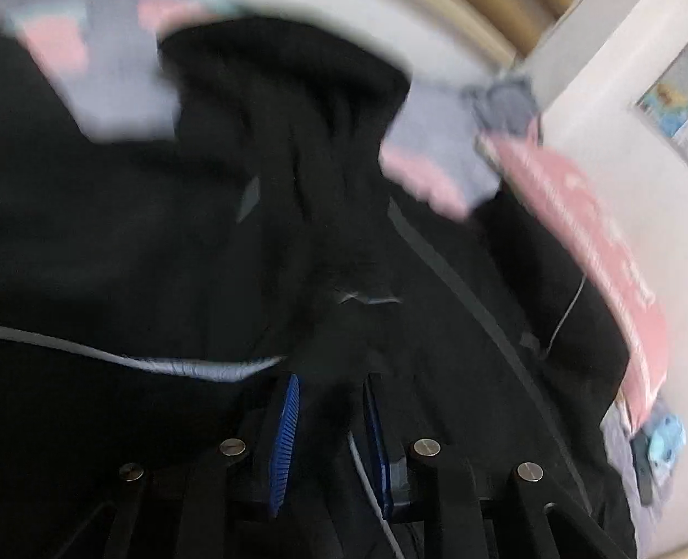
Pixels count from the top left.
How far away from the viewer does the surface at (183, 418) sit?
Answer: 106 mm.
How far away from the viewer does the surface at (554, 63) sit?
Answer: 671 mm.
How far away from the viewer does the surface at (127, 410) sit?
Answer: 96 mm.
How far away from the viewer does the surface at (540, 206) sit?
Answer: 591 mm.
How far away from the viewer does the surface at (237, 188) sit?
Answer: 188 mm.
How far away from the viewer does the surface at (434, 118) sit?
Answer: 527 mm.
